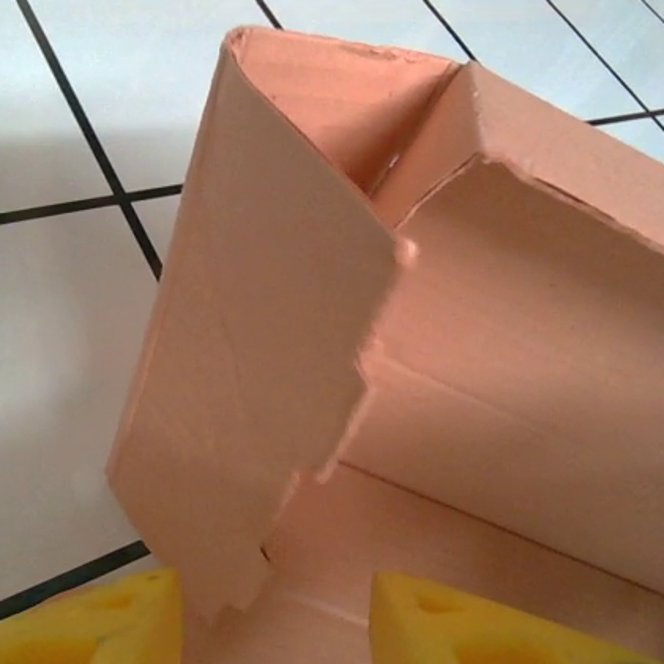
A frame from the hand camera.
- Gripper frame: the paper box near (335,385)'s up/down offset from the tool axis? Give it in inches.
- Roughly 1.5 inches up.
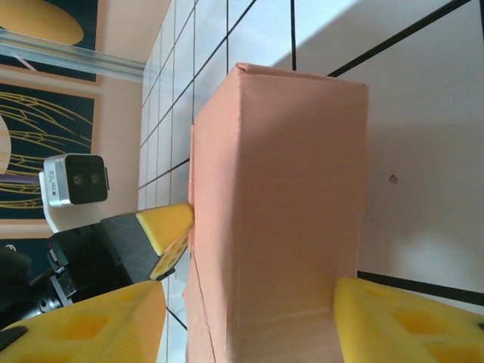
- Gripper frame: the paper box near (280,150)'s up/down offset from the tool axis? Give it in inches.
- Roughly 1.6 inches up.
